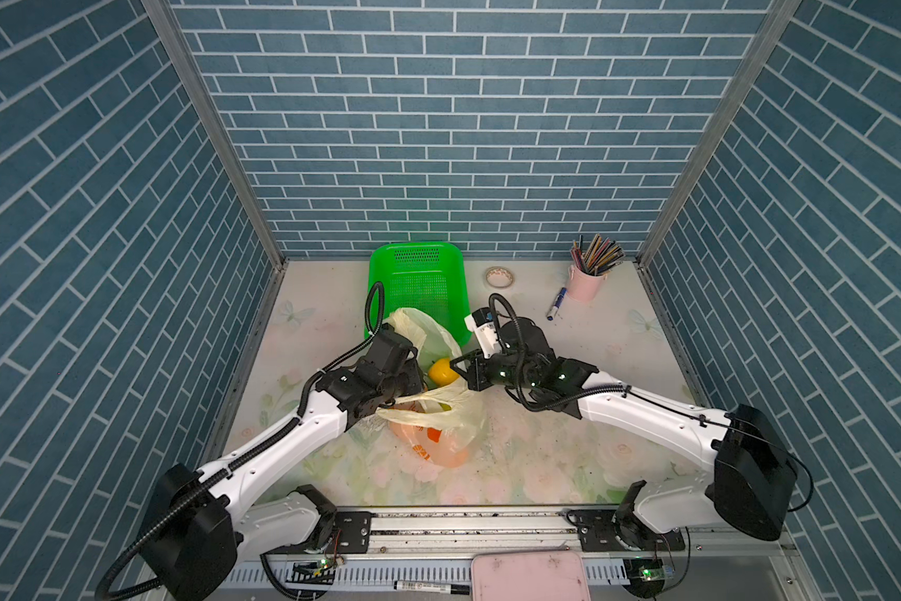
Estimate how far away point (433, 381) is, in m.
0.894
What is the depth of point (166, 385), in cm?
77.2
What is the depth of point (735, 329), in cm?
88.2
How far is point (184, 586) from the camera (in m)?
0.392
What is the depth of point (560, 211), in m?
1.128
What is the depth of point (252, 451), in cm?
45.0
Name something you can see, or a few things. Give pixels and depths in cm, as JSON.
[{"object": "tape roll", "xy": [500, 278], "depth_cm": 118.5}, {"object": "pink box", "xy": [488, 570], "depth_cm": 69.2}, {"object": "pink pencil cup", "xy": [583, 288], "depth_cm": 109.9}, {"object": "coloured pencils bunch", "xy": [601, 255], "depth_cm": 106.3}]
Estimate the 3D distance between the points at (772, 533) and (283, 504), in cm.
64.3
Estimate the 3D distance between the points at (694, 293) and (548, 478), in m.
0.641
